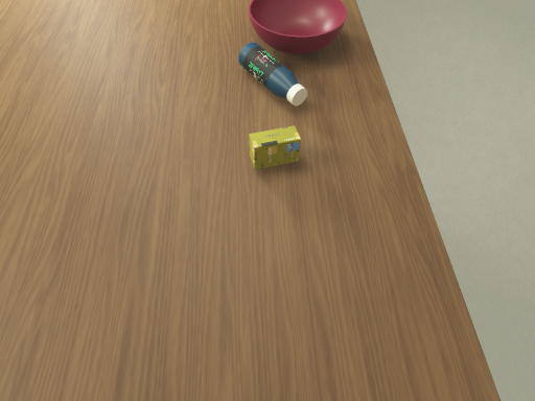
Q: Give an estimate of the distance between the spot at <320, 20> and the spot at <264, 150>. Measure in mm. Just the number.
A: 363
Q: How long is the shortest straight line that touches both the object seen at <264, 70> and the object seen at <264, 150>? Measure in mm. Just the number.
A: 76
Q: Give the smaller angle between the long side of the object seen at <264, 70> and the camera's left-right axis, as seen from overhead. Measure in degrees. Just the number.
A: 53
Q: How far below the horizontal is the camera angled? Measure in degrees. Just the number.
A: 54
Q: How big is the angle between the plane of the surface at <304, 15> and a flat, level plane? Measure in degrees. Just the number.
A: 44
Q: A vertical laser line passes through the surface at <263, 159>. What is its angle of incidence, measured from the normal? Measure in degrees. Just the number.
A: 90
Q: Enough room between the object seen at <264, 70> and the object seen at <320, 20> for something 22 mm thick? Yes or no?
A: No.
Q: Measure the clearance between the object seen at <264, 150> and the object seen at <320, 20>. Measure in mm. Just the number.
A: 185
